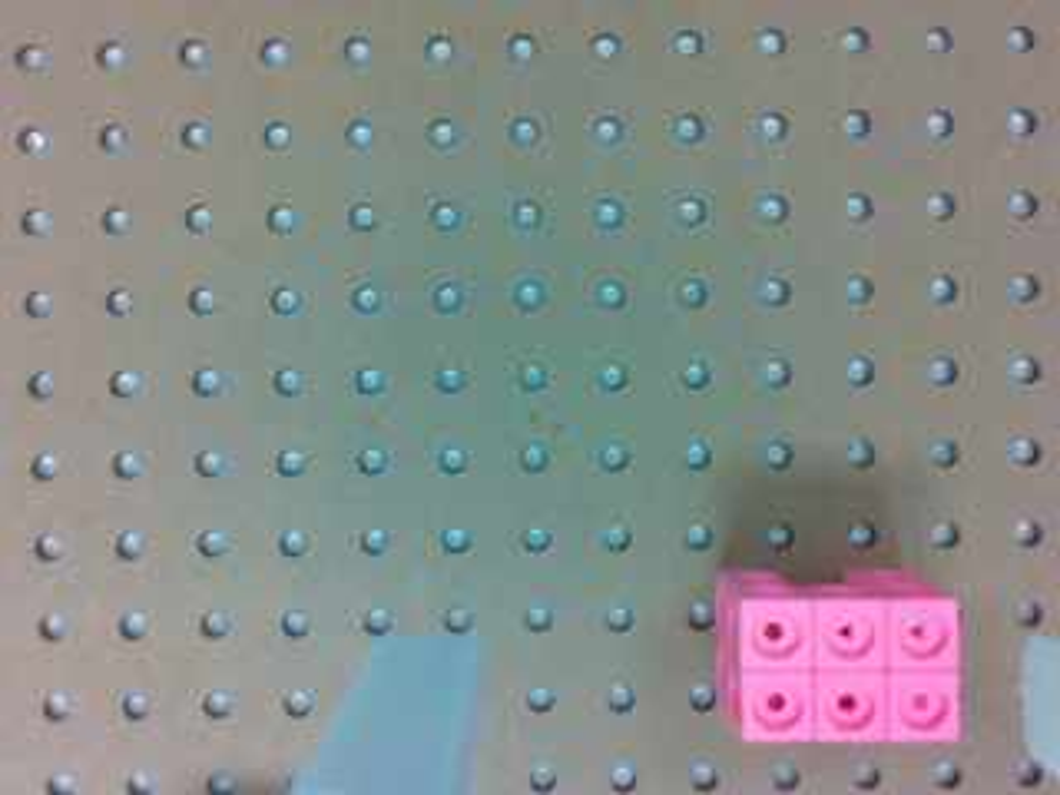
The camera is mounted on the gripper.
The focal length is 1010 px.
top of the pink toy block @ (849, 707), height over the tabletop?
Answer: 4.9 cm
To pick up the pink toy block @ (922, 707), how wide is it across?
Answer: 2.4 cm
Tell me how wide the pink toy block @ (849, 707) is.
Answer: 2.4 cm
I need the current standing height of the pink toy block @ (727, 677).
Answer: 3.0 cm
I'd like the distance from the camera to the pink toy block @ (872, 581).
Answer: 38.2 cm
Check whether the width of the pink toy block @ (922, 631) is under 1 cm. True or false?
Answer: false
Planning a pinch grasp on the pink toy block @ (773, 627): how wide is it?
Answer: 2.5 cm
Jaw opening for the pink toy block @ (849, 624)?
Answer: 2.5 cm
